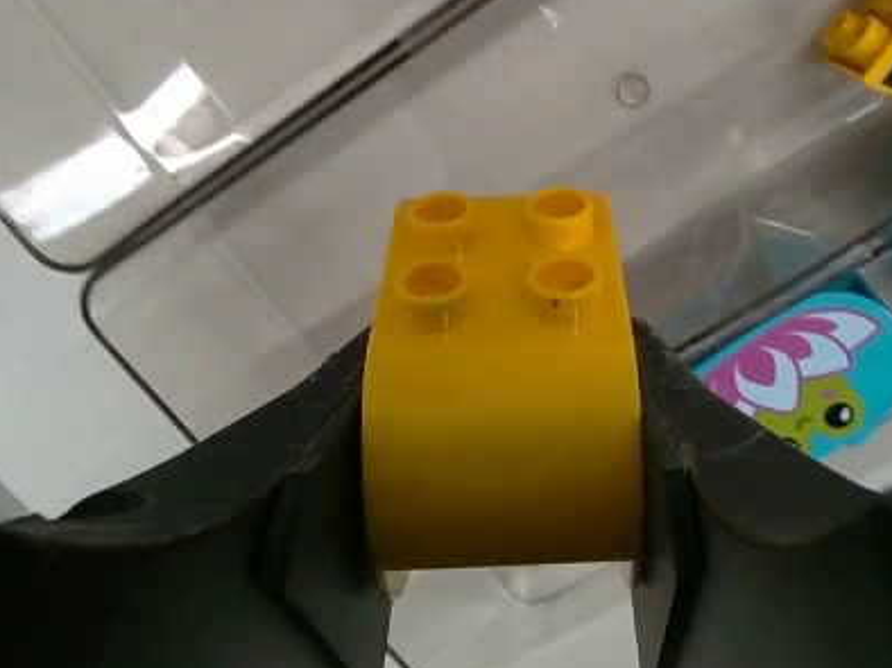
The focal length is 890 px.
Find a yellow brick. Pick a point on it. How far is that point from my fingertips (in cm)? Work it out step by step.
Where the fingertips would meet: at (510, 335), depth ≈ 14.9 cm
Yellow brick: at (501, 379), depth ≈ 10.3 cm
Ahead = object depth - fingertip depth = 10.3 - 14.9 = -4.6 cm
Right of the fingertips ≈ 0.1 cm
Down from the fingertips ≈ 0.0 cm
Total distance = √(ahead² + right² + down²) = √((-4.6)² + 0.1² + 0.0²) = 4.6 cm
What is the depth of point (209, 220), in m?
0.232
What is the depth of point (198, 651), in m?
0.061
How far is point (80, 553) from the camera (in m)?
0.046
